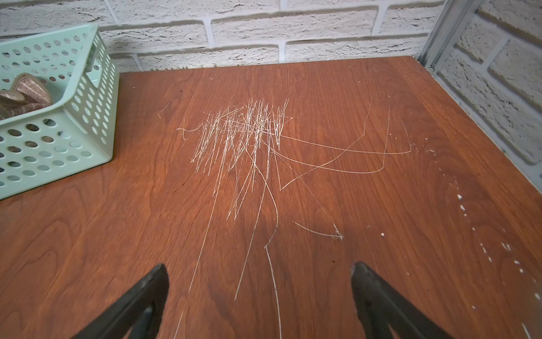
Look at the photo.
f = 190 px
How much higher or lower than the tool line is the mint-green basket near (57, 140), as seen by the wrist camera?
I'd say 2 centimetres up.
If you want to line up with the mint-green basket near (57, 140), is it a left or a right move?
I'm going with left.
If the gripper moves 20 centimetres in the direction it points, is it still short of the mint-green basket near (57, 140), or not?
No
